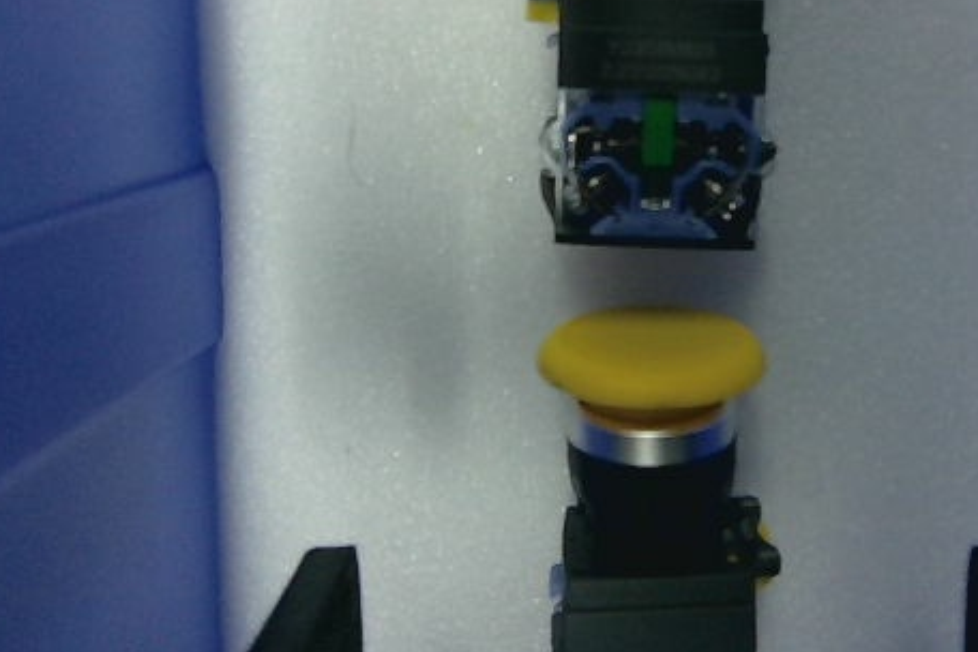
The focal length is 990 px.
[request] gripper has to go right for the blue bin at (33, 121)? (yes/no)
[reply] no
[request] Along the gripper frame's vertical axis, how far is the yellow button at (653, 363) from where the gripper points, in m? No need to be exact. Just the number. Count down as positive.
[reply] -0.03
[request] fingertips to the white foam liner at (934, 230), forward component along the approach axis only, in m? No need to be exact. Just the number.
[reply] 0.03
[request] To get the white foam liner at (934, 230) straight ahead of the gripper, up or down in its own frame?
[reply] up
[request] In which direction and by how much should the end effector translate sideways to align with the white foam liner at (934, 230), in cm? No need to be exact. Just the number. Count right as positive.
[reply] 5
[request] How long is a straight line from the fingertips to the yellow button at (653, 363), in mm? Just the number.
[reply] 32
